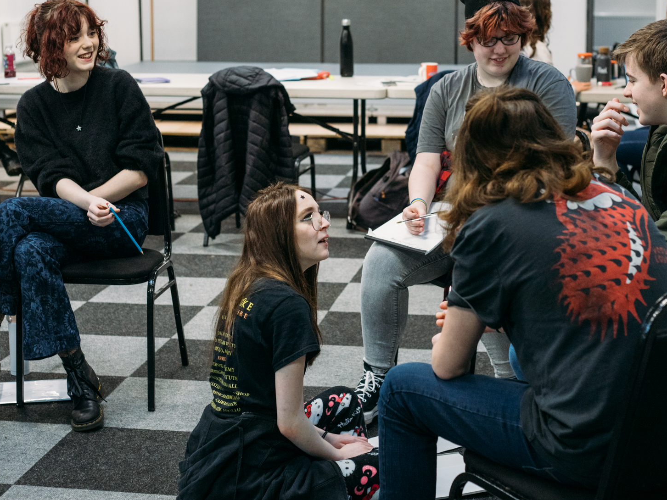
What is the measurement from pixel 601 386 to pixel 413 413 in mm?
349

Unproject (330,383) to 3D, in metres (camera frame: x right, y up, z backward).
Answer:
(-0.01, -0.38, -2.47)

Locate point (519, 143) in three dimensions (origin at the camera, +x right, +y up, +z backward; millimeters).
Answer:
(281, 161, -1286)

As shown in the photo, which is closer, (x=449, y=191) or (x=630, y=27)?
(x=449, y=191)

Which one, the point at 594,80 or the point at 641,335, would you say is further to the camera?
the point at 594,80

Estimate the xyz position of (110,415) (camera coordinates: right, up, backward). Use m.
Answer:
(-0.59, -0.44, -2.31)

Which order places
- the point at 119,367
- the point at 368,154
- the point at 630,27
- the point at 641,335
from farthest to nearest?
the point at 630,27 > the point at 368,154 > the point at 119,367 > the point at 641,335

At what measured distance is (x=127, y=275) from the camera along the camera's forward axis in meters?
2.22

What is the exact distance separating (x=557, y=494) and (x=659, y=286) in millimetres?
337

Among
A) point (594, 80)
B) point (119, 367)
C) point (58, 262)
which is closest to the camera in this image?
point (58, 262)

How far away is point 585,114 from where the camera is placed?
16.3ft

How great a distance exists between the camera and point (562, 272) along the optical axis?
3.88ft

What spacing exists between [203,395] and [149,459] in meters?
0.38

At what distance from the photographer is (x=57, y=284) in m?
2.19

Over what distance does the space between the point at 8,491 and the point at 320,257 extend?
0.88 m

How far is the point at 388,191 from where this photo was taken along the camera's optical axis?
12.1 feet

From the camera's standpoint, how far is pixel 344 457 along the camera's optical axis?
177cm

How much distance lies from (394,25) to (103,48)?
565 centimetres

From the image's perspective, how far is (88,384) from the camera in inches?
89.3

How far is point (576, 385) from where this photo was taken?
3.90ft

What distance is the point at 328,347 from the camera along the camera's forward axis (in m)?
2.77

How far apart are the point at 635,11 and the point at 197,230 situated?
16.9 feet

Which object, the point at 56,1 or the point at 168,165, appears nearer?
the point at 56,1
